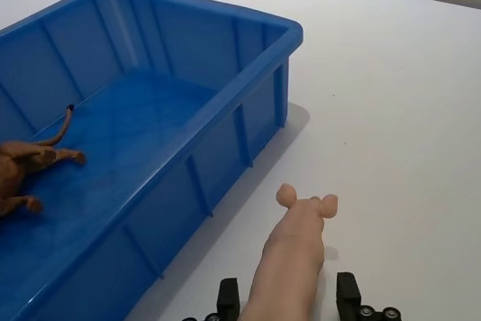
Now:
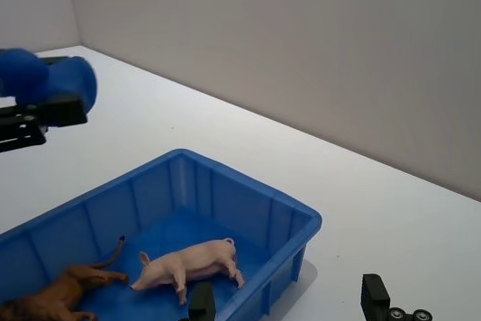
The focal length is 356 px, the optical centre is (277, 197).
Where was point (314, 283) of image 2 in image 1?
[308, 126]
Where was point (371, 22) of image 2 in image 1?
out of view
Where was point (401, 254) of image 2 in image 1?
[413, 82]
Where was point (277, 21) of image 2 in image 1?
out of view
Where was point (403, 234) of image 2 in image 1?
[413, 60]
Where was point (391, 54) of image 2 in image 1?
out of view
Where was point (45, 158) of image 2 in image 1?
out of view
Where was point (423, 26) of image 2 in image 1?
out of view
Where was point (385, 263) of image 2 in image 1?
[393, 94]
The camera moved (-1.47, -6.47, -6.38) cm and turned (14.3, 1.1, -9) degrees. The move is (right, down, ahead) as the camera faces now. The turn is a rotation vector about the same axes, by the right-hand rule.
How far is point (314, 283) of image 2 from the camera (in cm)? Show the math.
Same point in image 1: (308, 126)
Lens distortion: small
With the camera's turn undone = (308, 126) rotated by (-14.3, -1.1, 9) degrees = (304, 221)
Parallax in y = 221 - 283 = -62 px
Pixels from centre = 221 - 197 = 24 px
Depth = (focal length * move down - pixels from centre * move ahead) / parallax = (356 * (-6.47) - 24 * (-6.38)) / (-62) = (-2303.32 - (-153.12)) / (-62) = -2150.2 / (-62) = 34.7 cm
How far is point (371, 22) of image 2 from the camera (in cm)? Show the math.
Same point in image 1: out of view, so can't triangulate
Depth by eye ~ 46.3 cm
